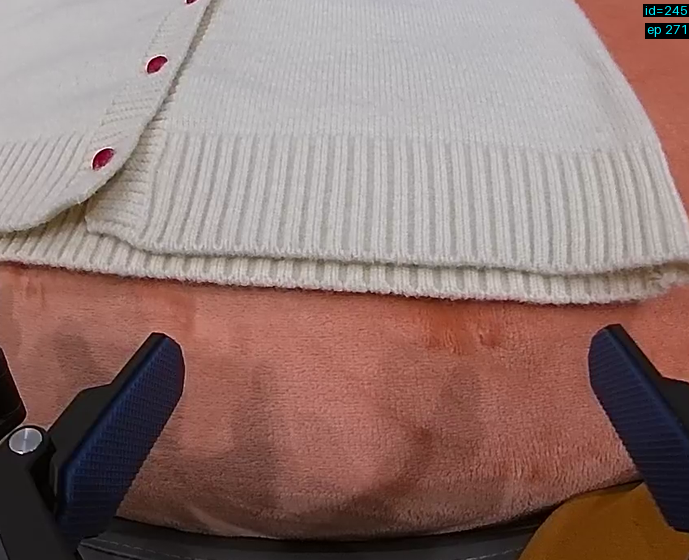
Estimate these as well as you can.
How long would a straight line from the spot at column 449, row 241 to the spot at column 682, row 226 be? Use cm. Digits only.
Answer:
9
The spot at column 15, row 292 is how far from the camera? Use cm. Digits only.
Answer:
18
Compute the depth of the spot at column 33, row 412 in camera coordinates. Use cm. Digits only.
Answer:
16
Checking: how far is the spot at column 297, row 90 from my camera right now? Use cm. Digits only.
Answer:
22
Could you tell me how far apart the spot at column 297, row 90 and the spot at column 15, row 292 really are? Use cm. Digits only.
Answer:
16
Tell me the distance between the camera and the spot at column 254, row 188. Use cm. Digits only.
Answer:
19
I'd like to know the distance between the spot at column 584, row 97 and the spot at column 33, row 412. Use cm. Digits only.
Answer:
28
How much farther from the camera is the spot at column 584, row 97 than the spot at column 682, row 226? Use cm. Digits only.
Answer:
6
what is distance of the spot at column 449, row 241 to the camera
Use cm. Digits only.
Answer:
18
